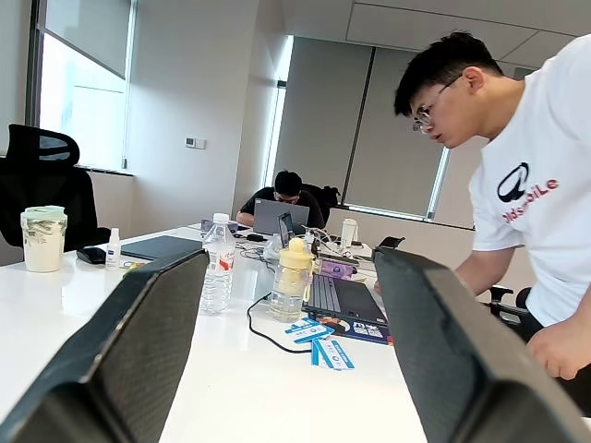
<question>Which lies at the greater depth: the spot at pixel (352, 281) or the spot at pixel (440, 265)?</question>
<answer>The spot at pixel (352, 281).</answer>
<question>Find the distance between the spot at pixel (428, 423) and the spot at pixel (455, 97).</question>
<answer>81.7 centimeters.</answer>
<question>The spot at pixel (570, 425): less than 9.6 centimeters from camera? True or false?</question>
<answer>True.</answer>
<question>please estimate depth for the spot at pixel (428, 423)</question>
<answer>6.9 centimeters.</answer>
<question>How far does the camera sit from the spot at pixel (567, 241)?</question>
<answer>60.6 centimeters.</answer>
